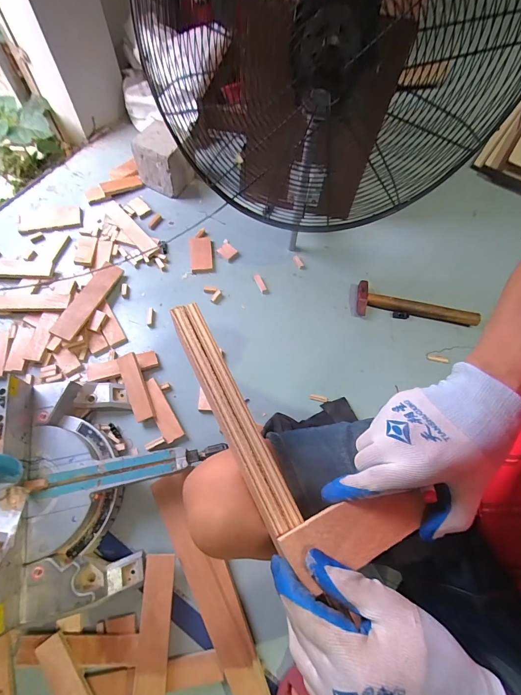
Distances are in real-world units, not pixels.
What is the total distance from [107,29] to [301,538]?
5.068 feet

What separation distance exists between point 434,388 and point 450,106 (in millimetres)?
1022

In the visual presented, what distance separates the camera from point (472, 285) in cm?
102.0

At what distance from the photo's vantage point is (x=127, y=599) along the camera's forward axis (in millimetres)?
640

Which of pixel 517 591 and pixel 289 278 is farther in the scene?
pixel 289 278

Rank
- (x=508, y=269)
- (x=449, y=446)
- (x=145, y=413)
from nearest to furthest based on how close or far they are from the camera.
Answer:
1. (x=449, y=446)
2. (x=145, y=413)
3. (x=508, y=269)

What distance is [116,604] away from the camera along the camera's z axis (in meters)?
0.63

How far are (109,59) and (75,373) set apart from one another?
42.80 inches

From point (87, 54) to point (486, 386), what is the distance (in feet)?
4.85

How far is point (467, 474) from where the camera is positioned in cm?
25.5

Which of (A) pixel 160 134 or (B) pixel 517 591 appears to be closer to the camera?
(B) pixel 517 591

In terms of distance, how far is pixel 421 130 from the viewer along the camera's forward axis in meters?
1.00

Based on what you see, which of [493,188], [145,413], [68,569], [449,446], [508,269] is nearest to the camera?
[449,446]

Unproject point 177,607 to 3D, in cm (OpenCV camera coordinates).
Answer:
(-19.0, 59.1, 64.6)

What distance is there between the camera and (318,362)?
93.8cm

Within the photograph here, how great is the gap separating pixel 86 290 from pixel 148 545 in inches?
28.95

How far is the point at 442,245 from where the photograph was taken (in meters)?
1.11

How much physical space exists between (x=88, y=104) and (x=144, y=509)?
1.37 meters

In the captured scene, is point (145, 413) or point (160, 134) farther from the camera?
point (160, 134)

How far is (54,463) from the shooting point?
0.67 metres

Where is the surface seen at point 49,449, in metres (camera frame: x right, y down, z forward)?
(-0.483, 0.240, 0.681)

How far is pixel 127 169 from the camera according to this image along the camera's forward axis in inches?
47.46

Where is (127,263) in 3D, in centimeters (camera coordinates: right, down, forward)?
(-42.7, -25.2, 102.5)
